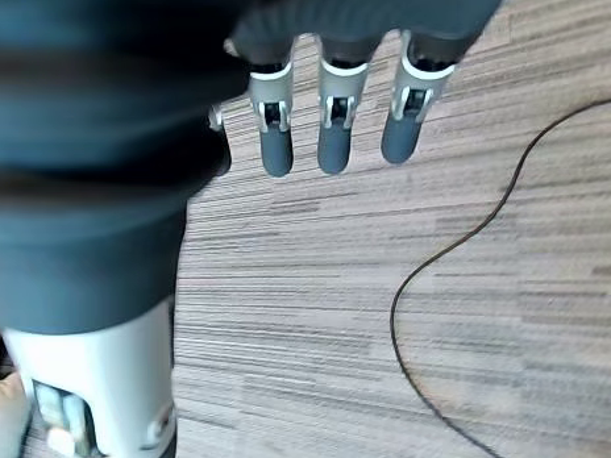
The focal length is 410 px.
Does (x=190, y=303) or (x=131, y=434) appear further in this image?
(x=190, y=303)

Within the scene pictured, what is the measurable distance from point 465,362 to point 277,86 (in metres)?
0.597

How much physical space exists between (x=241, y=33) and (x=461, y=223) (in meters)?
0.677

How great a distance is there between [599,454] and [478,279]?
0.827 ft

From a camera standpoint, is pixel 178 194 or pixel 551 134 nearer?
pixel 178 194

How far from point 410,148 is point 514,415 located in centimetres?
54.6

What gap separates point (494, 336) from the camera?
624 mm

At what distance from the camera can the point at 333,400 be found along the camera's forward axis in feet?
2.274

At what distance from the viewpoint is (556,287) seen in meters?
0.610

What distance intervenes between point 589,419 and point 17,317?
0.671 m

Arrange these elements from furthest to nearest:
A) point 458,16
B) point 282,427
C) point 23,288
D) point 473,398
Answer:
point 282,427 > point 473,398 > point 458,16 > point 23,288

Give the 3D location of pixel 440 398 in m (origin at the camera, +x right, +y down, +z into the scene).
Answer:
(0.197, 0.249, 0.628)

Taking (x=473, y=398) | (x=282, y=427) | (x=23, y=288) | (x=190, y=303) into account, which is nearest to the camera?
(x=23, y=288)

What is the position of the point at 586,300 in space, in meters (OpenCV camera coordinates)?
(0.366, 0.096, 0.592)

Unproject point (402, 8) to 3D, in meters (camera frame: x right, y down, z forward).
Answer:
(0.014, -0.033, 0.066)

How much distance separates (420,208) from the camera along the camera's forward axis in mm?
732

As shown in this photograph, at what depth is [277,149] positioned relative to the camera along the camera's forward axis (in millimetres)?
176

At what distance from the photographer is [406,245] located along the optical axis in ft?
2.374

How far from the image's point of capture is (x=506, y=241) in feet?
2.152

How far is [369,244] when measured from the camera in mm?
755

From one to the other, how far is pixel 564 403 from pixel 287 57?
0.618m

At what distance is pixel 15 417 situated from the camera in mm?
944

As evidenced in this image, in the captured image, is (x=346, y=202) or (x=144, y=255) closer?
(x=144, y=255)
